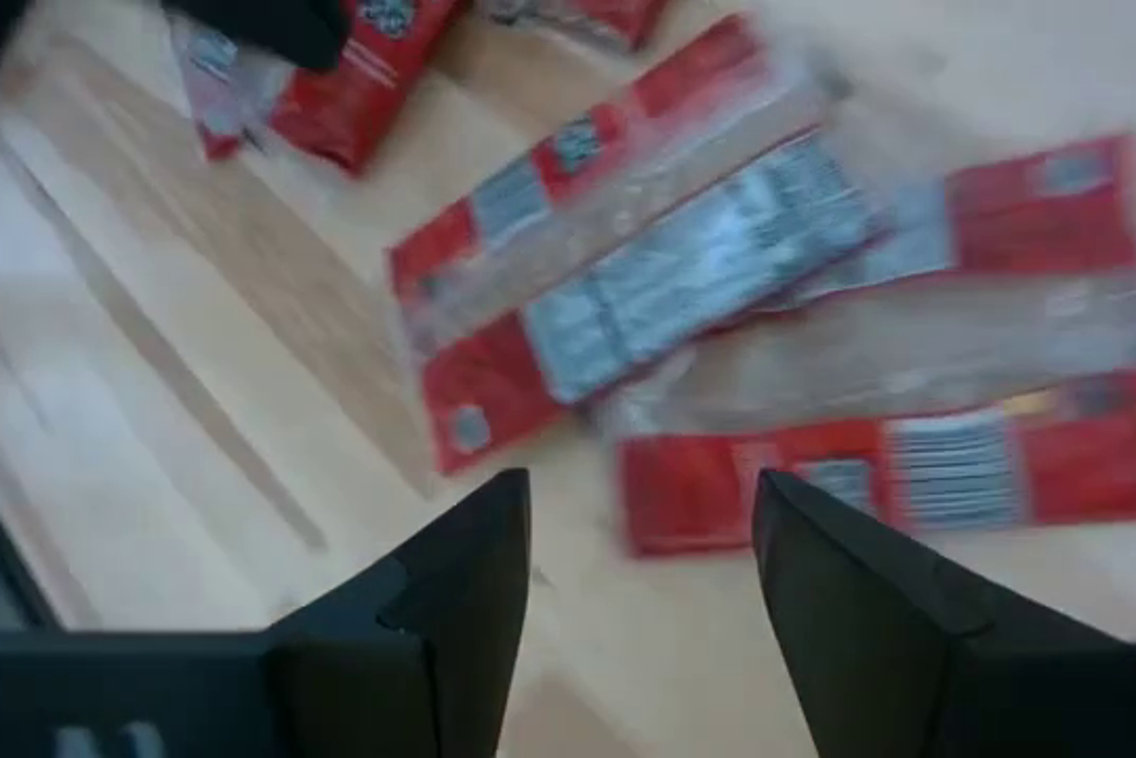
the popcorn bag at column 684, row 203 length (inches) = 6.3
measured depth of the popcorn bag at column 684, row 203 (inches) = 7.9
